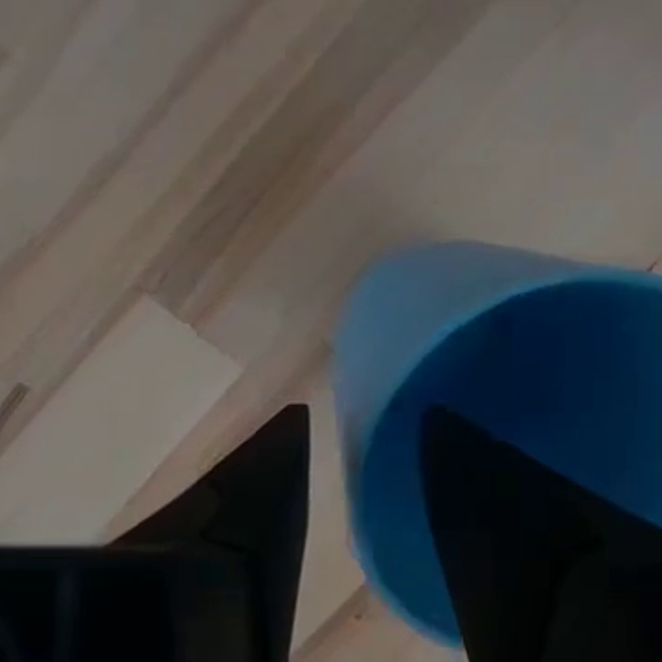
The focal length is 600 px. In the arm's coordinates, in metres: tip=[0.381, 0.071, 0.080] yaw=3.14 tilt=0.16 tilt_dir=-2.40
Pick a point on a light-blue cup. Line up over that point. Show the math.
Light-blue cup: pixel (627, 416)
Going straight down, the gripper lands at: (319, 330)
Offset right in the picture ≈ 0.062 m
Offset up in the picture ≈ -0.006 m
Picture right, in the arm's axes = (cos(yaw), sin(yaw)) = (cos(3.14), sin(3.14)) = (-1.000, 0.002)
Picture up, in the arm's axes = (-sin(yaw), cos(yaw)) = (-0.002, -1.000)
Move = offset right · picture right + offset up · picture up = 0.062 · (-1.000, 0.002) + (-0.006) · (-0.002, -1.000) = (-0.062, 0.006) m
Goal = tip + move = (0.381, 0.071) + (-0.062, 0.006) = (0.319, 0.077) m
Length of the move = √((-0.062)² + 0.006²) = 0.062 m
Lined up before the move (within 0.02 m)? 0.062 ≥ 0.02, so no
